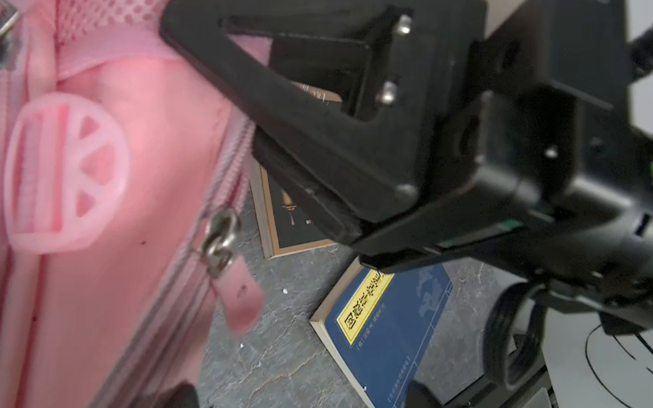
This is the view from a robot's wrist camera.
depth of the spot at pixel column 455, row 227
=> approx. 94 millimeters
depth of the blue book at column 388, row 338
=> approx. 388 millimeters
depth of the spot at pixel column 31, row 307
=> approx. 99 millimeters
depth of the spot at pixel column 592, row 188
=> approx. 73 millimeters
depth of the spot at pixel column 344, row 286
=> approx. 358 millimeters
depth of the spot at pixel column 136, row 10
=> approx. 100 millimeters
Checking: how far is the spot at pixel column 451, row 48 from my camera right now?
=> approx. 101 millimeters
